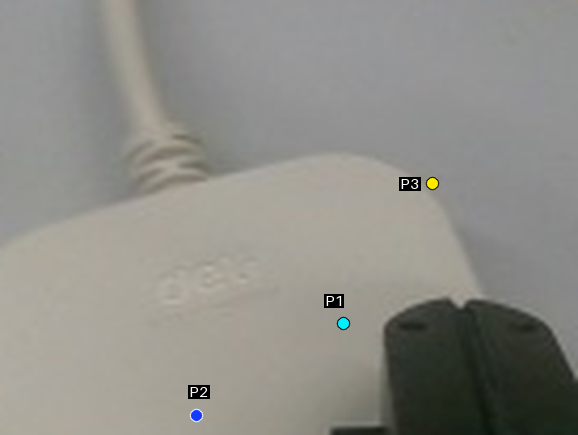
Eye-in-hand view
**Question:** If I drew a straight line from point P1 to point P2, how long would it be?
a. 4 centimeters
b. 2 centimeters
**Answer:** b

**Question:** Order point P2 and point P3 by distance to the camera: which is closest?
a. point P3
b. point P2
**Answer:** b

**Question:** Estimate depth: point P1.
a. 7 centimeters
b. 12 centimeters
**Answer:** b

